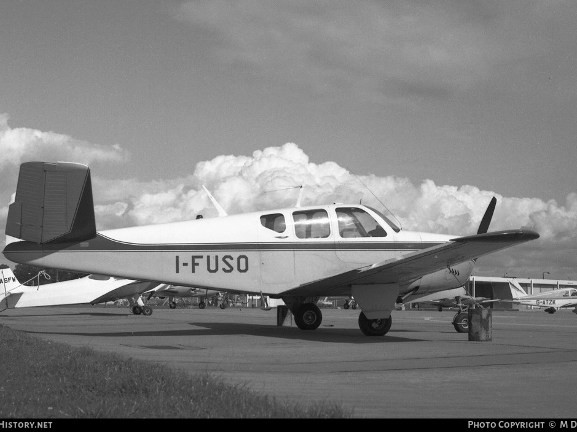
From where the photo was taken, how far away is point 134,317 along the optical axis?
27.6 meters

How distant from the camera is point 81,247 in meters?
12.4

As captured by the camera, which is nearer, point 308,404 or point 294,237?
point 308,404

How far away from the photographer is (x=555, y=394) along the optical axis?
5788 mm

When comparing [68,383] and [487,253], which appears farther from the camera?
[487,253]

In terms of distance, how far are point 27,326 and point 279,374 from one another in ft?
41.9

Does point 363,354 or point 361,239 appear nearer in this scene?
point 363,354

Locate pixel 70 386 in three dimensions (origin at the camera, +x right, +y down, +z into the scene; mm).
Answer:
(-1925, 1505, 5563)

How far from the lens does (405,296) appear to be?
1499cm

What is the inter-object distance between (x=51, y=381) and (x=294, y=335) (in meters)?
8.38

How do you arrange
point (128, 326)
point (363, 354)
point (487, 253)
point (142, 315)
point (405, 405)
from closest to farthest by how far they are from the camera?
point (405, 405) < point (363, 354) < point (487, 253) < point (128, 326) < point (142, 315)

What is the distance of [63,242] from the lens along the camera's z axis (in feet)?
40.3

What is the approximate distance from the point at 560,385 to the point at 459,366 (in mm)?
1681

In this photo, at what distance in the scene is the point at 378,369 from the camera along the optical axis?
7710mm

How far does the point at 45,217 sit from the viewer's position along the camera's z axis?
1194 centimetres

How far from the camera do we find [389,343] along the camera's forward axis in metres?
11.8

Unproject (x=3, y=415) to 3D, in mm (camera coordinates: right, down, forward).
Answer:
(-2010, 1414, 4458)

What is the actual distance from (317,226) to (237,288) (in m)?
2.20

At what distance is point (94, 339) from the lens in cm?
1279

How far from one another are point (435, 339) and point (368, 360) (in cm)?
452

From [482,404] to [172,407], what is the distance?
101 inches

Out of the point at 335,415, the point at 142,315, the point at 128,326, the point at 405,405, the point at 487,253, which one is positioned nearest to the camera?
the point at 335,415

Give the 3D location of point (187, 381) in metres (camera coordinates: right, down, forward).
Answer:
(-0.91, 1.49, 5.66)
